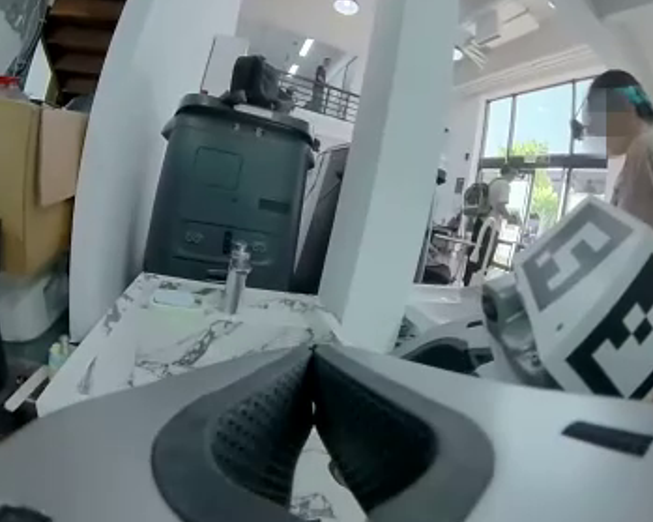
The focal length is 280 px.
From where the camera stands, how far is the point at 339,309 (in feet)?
2.783

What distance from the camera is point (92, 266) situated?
2.461ft

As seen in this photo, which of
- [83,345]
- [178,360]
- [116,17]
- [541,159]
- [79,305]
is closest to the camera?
[83,345]

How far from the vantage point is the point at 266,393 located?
0.084 metres

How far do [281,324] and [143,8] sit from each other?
3.391 ft

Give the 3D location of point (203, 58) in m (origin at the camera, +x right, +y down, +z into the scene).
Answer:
(-0.859, -1.382, 1.537)

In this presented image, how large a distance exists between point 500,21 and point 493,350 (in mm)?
6532

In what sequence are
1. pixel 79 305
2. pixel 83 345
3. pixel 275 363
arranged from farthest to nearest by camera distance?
pixel 79 305 > pixel 83 345 > pixel 275 363

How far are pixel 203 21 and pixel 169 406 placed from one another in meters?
1.947

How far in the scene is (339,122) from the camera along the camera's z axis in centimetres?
573.6

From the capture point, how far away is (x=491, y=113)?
5.705 m

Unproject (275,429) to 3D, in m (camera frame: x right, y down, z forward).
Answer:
(-0.016, 0.057, 0.090)

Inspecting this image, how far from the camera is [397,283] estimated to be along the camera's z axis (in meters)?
0.843

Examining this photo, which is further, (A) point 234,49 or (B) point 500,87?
(B) point 500,87

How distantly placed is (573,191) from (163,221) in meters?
6.375

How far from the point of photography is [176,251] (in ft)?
2.916

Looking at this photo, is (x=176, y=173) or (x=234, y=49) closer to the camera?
(x=176, y=173)

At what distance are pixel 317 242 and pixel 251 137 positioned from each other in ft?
2.128

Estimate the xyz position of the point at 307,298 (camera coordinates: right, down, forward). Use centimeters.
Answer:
(-4.9, 9.9, 74.8)

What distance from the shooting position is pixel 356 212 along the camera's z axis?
81.6 cm

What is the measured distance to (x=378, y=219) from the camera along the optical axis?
76.6cm

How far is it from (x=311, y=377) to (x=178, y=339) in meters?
0.572

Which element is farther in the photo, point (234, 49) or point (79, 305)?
point (234, 49)
